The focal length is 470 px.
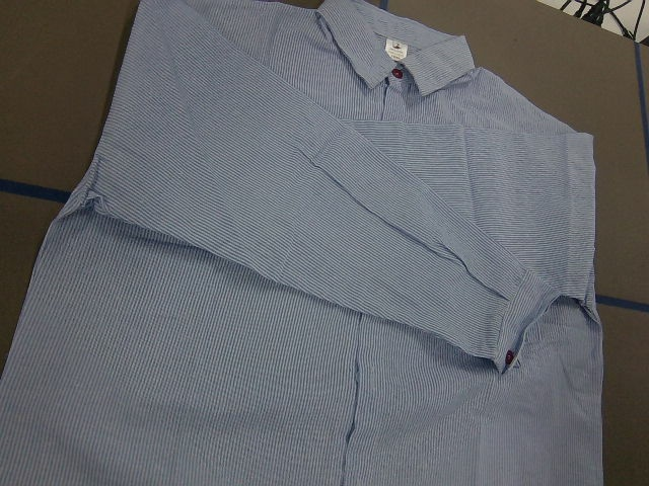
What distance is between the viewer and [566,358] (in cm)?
49.0

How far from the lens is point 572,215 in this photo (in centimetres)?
53.7

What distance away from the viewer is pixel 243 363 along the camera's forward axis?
38.8cm

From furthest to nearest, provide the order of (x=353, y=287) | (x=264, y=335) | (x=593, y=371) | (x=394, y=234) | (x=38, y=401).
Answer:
(x=593, y=371), (x=394, y=234), (x=353, y=287), (x=264, y=335), (x=38, y=401)

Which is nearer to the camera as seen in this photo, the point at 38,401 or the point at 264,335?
the point at 38,401

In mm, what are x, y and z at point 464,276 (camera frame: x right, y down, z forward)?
(141, 31, 475)

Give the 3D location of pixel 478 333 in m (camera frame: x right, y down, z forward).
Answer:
(0.149, 0.086, 0.458)

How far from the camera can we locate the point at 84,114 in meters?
0.399

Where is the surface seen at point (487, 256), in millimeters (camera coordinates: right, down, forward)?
(167, 11, 487)

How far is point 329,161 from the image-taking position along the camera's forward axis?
0.460 metres

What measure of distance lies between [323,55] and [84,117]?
0.243 m

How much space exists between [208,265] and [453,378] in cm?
24.8

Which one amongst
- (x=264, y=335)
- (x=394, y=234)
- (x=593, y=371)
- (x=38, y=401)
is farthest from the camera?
(x=593, y=371)

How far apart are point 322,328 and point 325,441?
3.66 inches

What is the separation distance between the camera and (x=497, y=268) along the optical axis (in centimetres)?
48.5

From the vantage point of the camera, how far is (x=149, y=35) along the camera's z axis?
0.435m

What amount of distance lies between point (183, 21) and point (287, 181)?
0.184m

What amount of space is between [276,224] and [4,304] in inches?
8.52

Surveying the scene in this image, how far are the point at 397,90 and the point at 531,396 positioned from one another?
34.5cm

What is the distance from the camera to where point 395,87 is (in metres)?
0.513

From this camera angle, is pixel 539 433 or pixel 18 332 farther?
pixel 539 433

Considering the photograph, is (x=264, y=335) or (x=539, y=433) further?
(x=539, y=433)

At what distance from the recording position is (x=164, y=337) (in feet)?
1.224
